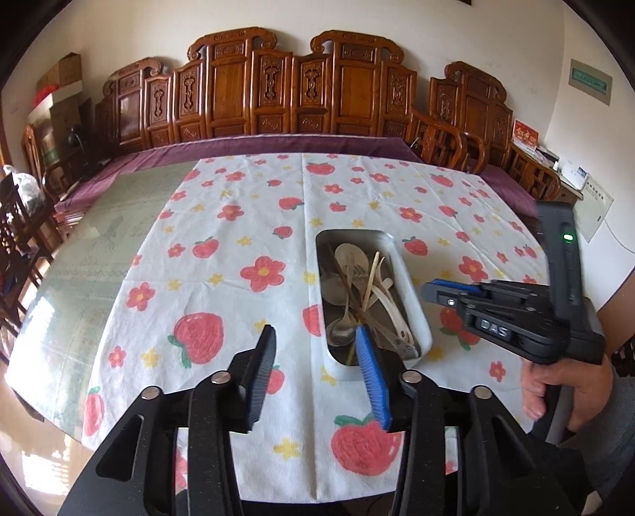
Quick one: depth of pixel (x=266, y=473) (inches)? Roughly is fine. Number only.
7
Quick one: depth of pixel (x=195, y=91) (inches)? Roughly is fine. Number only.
39
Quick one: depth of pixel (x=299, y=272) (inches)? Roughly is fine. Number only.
15
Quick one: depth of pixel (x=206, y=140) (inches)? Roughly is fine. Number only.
44
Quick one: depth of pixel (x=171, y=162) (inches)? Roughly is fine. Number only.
36
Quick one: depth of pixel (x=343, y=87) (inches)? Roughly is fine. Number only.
41
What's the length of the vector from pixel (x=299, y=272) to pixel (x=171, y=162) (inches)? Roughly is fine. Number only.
39
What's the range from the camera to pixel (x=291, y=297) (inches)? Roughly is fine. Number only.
14
